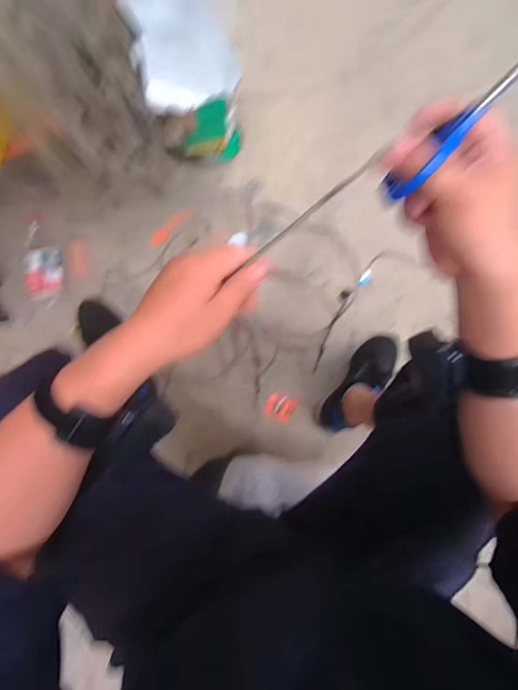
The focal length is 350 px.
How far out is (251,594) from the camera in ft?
1.226

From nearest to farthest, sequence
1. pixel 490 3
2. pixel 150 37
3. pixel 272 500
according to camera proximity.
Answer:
pixel 272 500
pixel 150 37
pixel 490 3

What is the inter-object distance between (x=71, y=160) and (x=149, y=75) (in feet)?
1.708

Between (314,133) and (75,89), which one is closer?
(75,89)

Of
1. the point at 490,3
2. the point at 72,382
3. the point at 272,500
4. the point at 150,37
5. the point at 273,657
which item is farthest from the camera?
the point at 490,3

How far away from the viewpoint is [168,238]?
2.779 feet

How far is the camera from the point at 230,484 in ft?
2.049

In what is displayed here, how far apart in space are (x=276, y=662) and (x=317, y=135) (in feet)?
3.332

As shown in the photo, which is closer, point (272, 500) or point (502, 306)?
point (502, 306)

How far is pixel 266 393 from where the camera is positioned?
0.867m

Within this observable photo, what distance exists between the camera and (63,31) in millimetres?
325

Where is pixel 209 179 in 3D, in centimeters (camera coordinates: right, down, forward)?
(-11.9, -40.3, 84.6)

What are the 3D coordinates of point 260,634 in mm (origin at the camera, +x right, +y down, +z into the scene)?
(1, 292, 351)

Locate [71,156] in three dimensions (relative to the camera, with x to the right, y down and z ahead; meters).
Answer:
(-0.211, -0.212, 0.392)

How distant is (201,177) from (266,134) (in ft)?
0.680

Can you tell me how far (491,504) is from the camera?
0.328 meters

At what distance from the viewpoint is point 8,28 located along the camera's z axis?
0.944ft

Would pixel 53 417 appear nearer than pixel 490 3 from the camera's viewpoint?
Yes

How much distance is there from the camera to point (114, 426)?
28.4 cm

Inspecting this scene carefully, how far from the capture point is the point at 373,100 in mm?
858

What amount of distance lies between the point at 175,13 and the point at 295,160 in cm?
38.2

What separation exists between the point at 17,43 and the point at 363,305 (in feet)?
2.569
